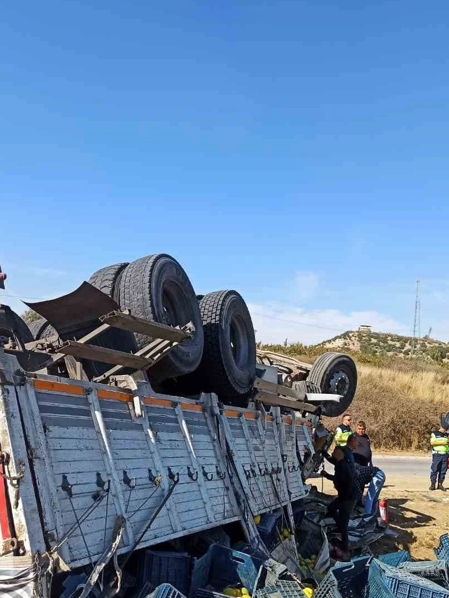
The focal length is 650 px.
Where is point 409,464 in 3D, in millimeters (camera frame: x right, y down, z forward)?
(5614, 5028, 19783)

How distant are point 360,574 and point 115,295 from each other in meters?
3.33

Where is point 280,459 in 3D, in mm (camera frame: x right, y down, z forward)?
(710, 2049, 8289)

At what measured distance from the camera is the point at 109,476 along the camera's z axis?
15.0 feet

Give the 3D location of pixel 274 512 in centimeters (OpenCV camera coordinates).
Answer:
(59, 253, 769)

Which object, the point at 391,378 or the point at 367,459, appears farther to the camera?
the point at 391,378

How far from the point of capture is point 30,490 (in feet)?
12.5

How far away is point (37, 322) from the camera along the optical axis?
8.22 metres

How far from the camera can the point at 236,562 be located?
5.33 m

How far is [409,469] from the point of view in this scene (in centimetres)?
1858

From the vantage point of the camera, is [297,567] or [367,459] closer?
[297,567]

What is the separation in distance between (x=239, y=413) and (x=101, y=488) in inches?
117

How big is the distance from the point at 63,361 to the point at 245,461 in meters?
2.78

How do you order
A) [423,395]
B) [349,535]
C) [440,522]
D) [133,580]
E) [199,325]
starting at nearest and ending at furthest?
[133,580] < [199,325] < [349,535] < [440,522] < [423,395]

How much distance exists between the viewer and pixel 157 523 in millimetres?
4935

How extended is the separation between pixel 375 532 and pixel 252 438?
9.99 ft

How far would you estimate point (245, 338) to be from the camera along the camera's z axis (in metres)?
8.14

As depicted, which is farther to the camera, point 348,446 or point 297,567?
point 348,446

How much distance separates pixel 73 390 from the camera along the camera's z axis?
4.63 m

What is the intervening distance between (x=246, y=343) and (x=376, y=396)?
19.1 meters

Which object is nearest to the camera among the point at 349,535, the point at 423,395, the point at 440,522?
the point at 349,535

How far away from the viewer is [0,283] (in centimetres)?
439

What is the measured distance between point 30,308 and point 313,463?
21.2 ft
